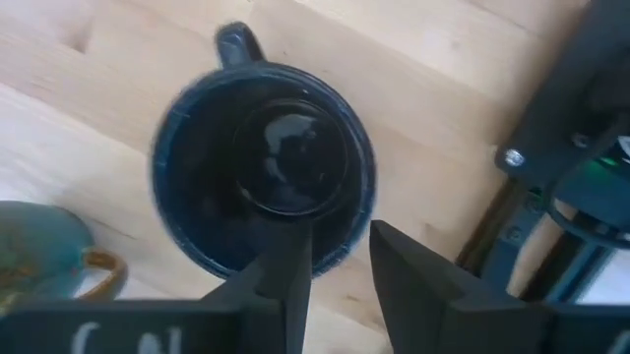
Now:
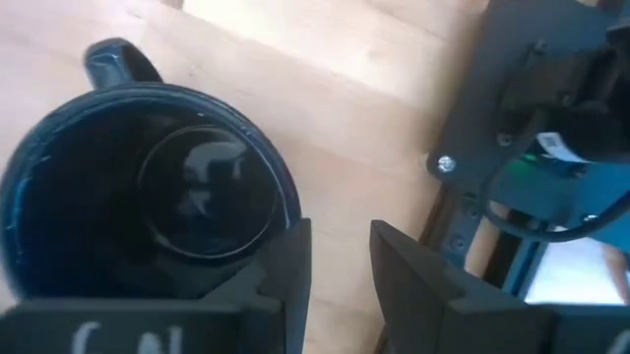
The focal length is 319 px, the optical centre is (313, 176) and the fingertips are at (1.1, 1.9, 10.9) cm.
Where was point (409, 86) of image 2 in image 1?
[488, 78]
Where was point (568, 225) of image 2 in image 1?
out of view
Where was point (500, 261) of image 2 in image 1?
[557, 259]
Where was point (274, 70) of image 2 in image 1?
[359, 54]
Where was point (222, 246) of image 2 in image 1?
[296, 206]
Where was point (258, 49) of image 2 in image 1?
[348, 34]
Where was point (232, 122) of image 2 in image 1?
[331, 100]
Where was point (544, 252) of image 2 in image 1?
[610, 257]
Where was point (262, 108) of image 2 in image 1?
[344, 88]
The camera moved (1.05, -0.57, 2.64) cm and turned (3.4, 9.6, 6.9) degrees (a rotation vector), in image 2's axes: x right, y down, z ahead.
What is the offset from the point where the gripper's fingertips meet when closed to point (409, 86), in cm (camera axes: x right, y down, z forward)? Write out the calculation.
Same point in image 1: (488, 78)
Lens distortion: small
With the camera's turn undone = (488, 78) rotated by (-3.4, -9.6, -6.9) degrees = (411, 89)
Parallax in y = 89 − 86 = 3 px, too small to triangulate
Depth by eye ≈ 21.5 cm
Right of the camera = (x − centre x) × depth / focal length = (409 − 313) × 21.5 / 319 = 6.5 cm
Down from the camera = (y − centre y) × depth / focal length = (86 − 176) × 21.5 / 319 = -6.1 cm
From the fingertips = (right, down, depth) − fingertips = (6.5, -6.1, 21.5) − (1.1, 1.9, 10.9) = (5.4, -8.0, 10.6) cm
Would closing now pinch that exact spot? no
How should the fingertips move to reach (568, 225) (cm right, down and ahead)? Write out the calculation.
Same point in image 1: out of view, so can't triangulate
Depth by eye ≈ 22.0 cm
Right of the camera ≈ 17.8 cm
Down from the camera ≈ 3.4 cm
From the fingertips = (right, down, depth) − fingertips = (17.8, 3.4, 22.0) − (1.1, 1.9, 10.9) = (16.7, 1.5, 11.1) cm
Would closing now pinch that exact spot? no
